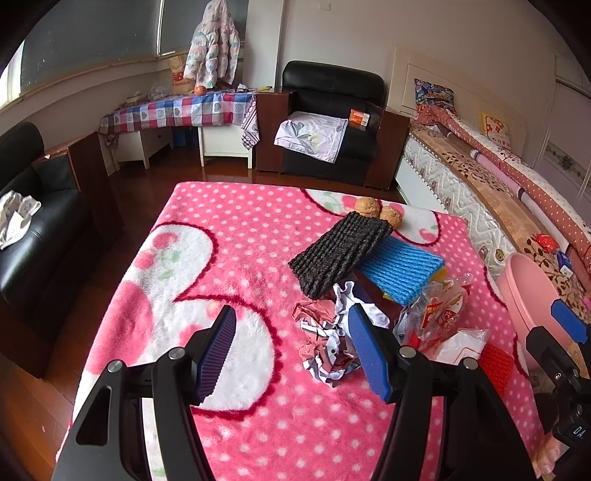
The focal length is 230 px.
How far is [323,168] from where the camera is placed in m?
1.325

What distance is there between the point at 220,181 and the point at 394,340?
1.433m

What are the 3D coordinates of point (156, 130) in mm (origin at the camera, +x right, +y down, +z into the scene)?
(-1114, -983, 1412)

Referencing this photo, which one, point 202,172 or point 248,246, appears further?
point 202,172

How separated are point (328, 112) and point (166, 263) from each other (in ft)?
5.258

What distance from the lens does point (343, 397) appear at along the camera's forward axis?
154mm

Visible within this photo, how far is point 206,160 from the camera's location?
150.5 centimetres

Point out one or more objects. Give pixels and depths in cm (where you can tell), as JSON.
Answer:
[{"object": "black sofa", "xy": [33, 229]}, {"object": "blue foam sheet", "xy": [402, 269], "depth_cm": 17.7}, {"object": "black foam sheet", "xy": [340, 252], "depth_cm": 18.2}, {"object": "pink polka-dot table", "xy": [229, 229], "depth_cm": 27.9}]

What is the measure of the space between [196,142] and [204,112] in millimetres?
644

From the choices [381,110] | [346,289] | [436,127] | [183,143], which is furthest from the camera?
[183,143]

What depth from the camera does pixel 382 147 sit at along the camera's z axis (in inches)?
47.36

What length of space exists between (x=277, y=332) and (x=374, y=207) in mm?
215

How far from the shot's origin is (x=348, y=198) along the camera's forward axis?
33.8 centimetres

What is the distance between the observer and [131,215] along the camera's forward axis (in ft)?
3.400

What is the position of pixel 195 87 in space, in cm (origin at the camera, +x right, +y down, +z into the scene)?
(-65.2, -108.3, 112.0)

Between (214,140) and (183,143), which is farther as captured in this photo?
(183,143)

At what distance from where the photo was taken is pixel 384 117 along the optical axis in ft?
3.505

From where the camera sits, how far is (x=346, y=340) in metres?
0.159
